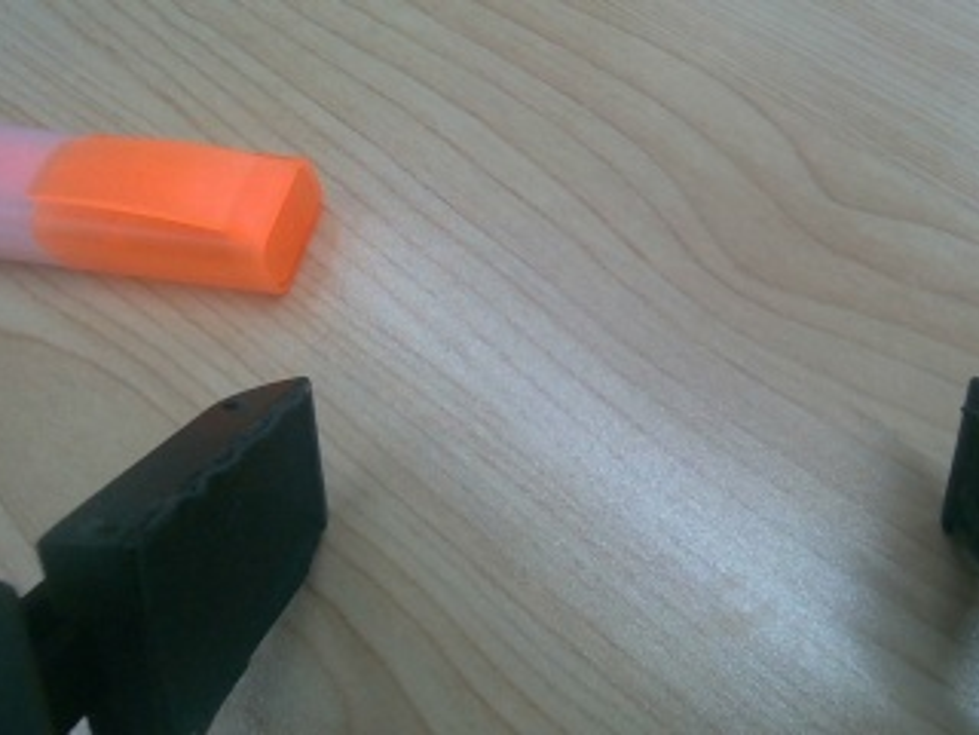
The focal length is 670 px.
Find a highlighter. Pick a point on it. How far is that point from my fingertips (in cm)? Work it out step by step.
Where the fingertips would meet: at (626, 405), depth ≈ 11.2 cm
Highlighter: at (123, 200), depth ≈ 10.7 cm
Ahead = object depth − fingertip depth = 10.7 − 11.2 = -0.5 cm
Right of the fingertips ≈ -8.2 cm
Down from the fingertips ≈ -3.3 cm
Total distance = √(ahead² + right² + down²) = √((-0.5)² + (-8.2)² + (-3.3)²) = 8.9 cm
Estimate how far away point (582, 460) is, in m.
0.102
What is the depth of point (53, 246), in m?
0.110
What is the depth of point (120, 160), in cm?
11.1
